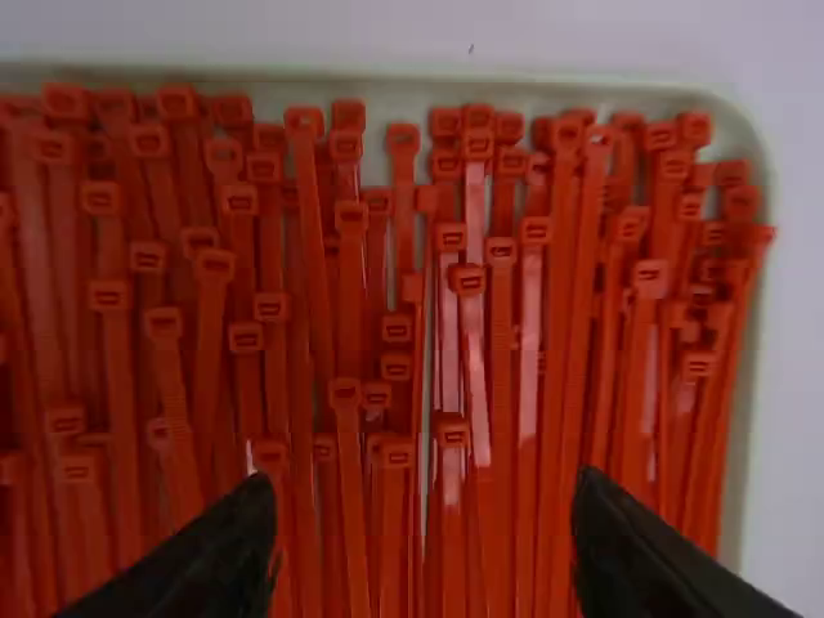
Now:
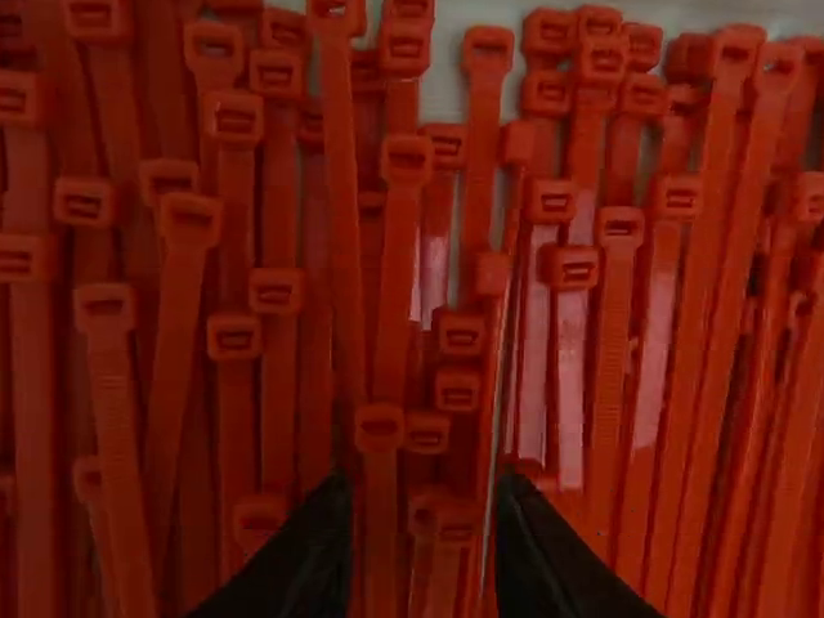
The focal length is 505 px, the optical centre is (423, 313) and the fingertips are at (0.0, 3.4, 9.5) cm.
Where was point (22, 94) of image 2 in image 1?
[108, 195]
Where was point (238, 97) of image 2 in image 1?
[241, 187]
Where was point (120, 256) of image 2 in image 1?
[170, 290]
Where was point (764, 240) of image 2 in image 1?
[602, 253]
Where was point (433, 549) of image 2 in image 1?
[385, 470]
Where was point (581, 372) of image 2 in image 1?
[481, 349]
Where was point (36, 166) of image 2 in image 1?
[117, 237]
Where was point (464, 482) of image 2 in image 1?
[404, 426]
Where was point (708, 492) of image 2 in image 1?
[579, 426]
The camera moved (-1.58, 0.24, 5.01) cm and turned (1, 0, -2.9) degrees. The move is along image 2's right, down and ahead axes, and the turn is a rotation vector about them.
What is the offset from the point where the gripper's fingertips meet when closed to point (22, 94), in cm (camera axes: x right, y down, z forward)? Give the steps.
Same point in image 1: (108, 195)
Lens distortion: small
Corrected for the turn = (108, 195) rotated by (-1, 0, 2.9) degrees = (115, 189)
Parallax in y = 189 − 94 = 95 px
Pixels from centre = 189 − 313 = -124 px
Depth = (focal length × move down − pixels from centre × move ahead) / parallax = (505 × 0.24 − (-124) × 5.01) / 95 = (121.2 − (-621.24)) / 95 = 742.44 / 95 = 7.8 cm
Right of the camera = (x − centre x) × depth / focal length = (22 − 423) × 7.8 / 505 = -6.2 cm
Down from the camera = (y − centre y) × depth / focal length = (94 − 313) × 7.8 / 505 = -3.4 cm
Offset = (right, down, depth) − fingertips = (-6.2, -3.4, 7.8) − (0.0, 3.4, 9.5) = (-6.2, -6.8, -1.7) cm
Between the fingers? no
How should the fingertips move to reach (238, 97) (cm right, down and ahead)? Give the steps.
Same point in image 1: (241, 187)
Lens distortion: small
Corrected for the turn = (241, 187) rotated by (-1, 0, 2.9) degrees = (248, 187)
Parallax in y = 187 − 97 = 90 px
Pixels from centre = 187 − 313 = -126 px
Depth = (focal length × move down − pixels from centre × move ahead) / parallax = (505 × 0.24 − (-126) × 5.01) / 90 = (121.2 − (-631.26)) / 90 = 752.46 / 90 = 8.4 cm
Right of the camera = (x − centre x) × depth / focal length = (238 − 423) × 8.4 / 505 = -3.1 cm
Down from the camera = (y − centre y) × depth / focal length = (97 − 313) × 8.4 / 505 = -3.6 cm
Offset = (right, down, depth) − fingertips = (-3.1, -3.6, 8.4) − (0.0, 3.4, 9.5) = (-3.1, -7.0, -1.1) cm
Between the fingers? no
